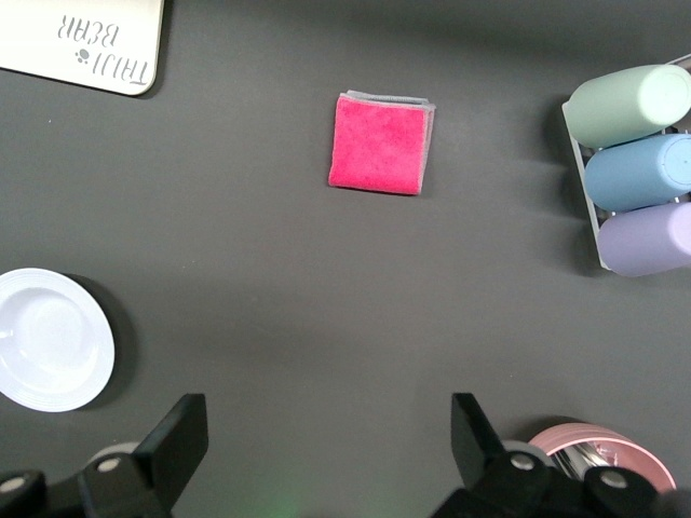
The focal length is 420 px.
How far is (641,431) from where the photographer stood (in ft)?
1.912

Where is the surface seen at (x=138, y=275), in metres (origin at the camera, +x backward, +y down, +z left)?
(-0.611, 0.023, 0.309)

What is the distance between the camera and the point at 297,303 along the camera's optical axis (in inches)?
23.44

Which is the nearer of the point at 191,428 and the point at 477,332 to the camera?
the point at 191,428

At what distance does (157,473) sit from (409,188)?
468 mm

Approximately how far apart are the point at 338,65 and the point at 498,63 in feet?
0.660

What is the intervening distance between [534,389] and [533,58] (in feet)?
1.442

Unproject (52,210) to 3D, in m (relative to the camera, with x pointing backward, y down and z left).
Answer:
(-0.607, -0.073, 0.435)

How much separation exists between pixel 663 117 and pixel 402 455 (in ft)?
1.742

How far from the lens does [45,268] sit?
2.046ft

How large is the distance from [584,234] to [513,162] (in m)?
0.135

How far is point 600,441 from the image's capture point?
1.814 ft

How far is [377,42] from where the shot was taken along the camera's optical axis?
0.528 m

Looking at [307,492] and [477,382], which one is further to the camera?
[307,492]

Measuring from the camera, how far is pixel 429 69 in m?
0.528

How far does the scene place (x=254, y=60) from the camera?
1.788 ft

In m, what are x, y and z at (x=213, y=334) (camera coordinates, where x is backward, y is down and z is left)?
(-0.615, 0.109, 0.200)

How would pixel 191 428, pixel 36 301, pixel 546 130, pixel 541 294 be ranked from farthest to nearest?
pixel 36 301, pixel 541 294, pixel 546 130, pixel 191 428

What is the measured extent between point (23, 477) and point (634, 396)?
0.686 meters

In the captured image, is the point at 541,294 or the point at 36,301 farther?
the point at 36,301

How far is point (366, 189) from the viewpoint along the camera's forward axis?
55.5 centimetres

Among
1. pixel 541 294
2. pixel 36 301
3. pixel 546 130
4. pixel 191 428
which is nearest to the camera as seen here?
pixel 191 428

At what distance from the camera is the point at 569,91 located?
0.518 meters
